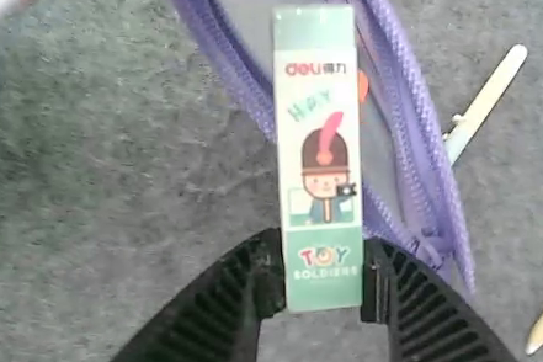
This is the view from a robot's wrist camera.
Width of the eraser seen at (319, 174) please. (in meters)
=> 0.019 meters
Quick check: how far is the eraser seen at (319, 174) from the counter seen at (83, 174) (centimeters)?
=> 20.0 centimeters
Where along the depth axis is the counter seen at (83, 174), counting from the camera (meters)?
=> 0.281 meters
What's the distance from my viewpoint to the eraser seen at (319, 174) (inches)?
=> 5.0 inches
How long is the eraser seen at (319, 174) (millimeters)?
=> 68 millimeters
